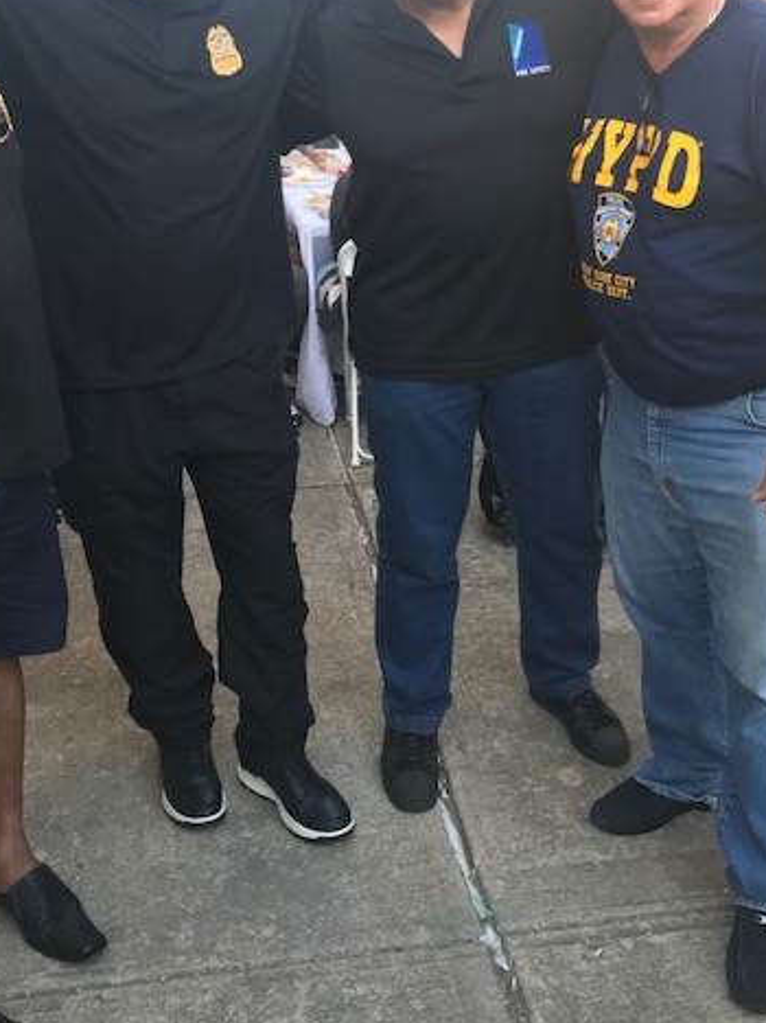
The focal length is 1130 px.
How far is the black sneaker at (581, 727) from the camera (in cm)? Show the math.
Edge pixels: (532, 695), (627, 762)
Real span across the line of sight ~ 24.0 cm
Span in the image = sqrt((627 - 532)**2 + (762 - 695)**2) = 116 px
Depth = focal length * real span / span in the image = 1130 * 24.0 / 116 = 233.8 cm
